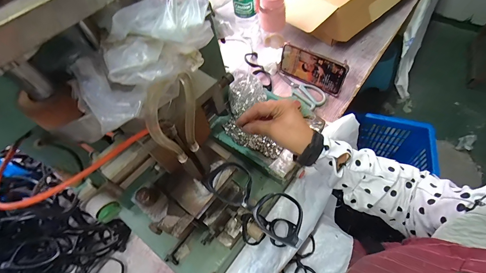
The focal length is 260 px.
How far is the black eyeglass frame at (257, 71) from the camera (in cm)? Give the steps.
Opposite edges: (248, 52), (271, 91)
Physical span parallel to the image plane: about 11.5 cm
Span in the image = sqrt((271 - 248)^2 + (91 - 52)^2) = 45 px
Depth = focal length * physical span / span in the image = 260 * 11.5 / 45 = 66.4 cm
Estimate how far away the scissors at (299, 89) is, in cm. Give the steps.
Opposite edges: (279, 71), (320, 106)
Physical span parallel to the image plane: about 13.3 cm
Span in the image = sqrt((320 - 279)^2 + (106 - 71)^2) = 54 px
Depth = focal length * physical span / span in the image = 260 * 13.3 / 54 = 64.0 cm
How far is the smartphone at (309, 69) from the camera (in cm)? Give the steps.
Opposite edges: (281, 55), (344, 81)
Physical span parallel to the image plane: about 16.1 cm
Span in the image = sqrt((344 - 281)^2 + (81 - 55)^2) = 68 px
Depth = focal length * physical span / span in the image = 260 * 16.1 / 68 = 61.6 cm
